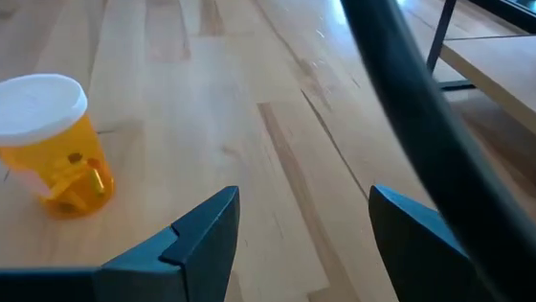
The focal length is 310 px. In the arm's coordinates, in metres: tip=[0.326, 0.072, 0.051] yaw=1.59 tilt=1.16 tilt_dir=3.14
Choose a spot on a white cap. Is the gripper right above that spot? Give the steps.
White cap: at (32, 104)
Spot straight below the gripper: (297, 288)
Error right in the picture: about -0.124 m
Error up in the picture: about 0.050 m
Picture right, in the arm's axes = (cos(yaw), sin(yaw)) = (cos(1.59), sin(1.59)) = (-0.019, 1.000)
Picture up, in the arm's axes = (-sin(yaw), cos(yaw)) = (-1.000, -0.019)
Move = error right * picture right + error up * picture up = -0.124 * (-0.019, 1.000) + 0.050 * (-1.000, -0.019) = (-0.048, -0.125) m
New position = tip + move = (0.326, 0.072) + (-0.048, -0.125) = (0.278, -0.053) m
Length of the move = sqrt((-0.048)^2 + (-0.125)^2) = 0.134 m
Lined up (within 0.02 m)? 0.134 >= 0.02, so no
